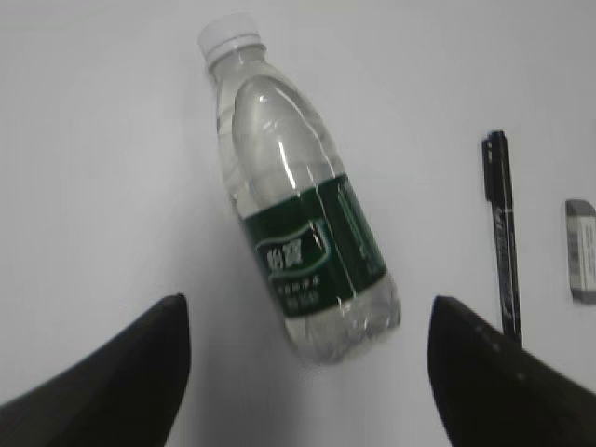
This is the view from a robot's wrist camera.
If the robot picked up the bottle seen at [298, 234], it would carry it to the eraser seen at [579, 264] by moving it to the right in the frame.
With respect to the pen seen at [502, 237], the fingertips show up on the left side of the frame.
